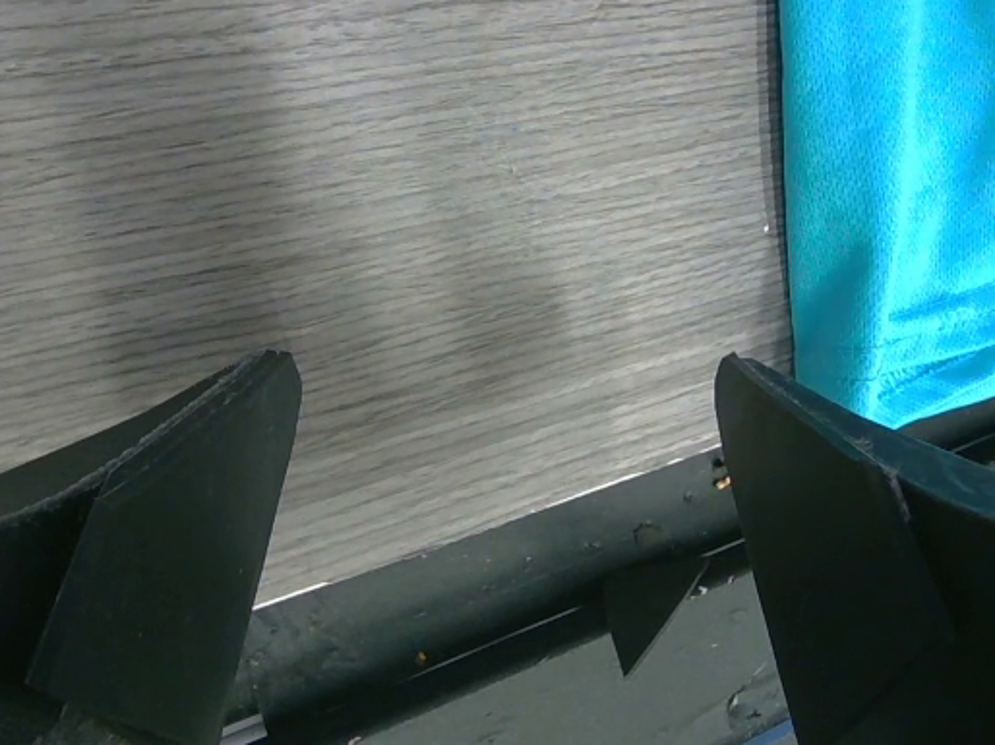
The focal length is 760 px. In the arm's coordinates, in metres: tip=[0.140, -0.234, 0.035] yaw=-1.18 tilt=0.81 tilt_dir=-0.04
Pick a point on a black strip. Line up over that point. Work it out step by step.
Black strip: at (541, 581)
Where the gripper would land: (463, 350)
Error right in the picture ≈ 0.031 m
Error up in the picture ≈ -0.074 m
Picture right, in the arm's axes = (cos(yaw), sin(yaw)) = (cos(-1.18), sin(-1.18)) = (0.381, -0.925)
Picture up, in the arm's axes = (-sin(yaw), cos(yaw)) = (0.925, 0.381)
Move = error right × picture right + error up × picture up = 0.031 × (0.381, -0.925) + (-0.074) × (0.925, 0.381) = (-0.057, -0.057) m
Target = tip + move = (0.140, -0.234) + (-0.057, -0.057) = (0.083, -0.291) m
Length of the move = √((-0.057)² + (-0.057)²) = 0.081 m
Already lined up (within 0.02 m)? 0.081 ≥ 0.02, so no
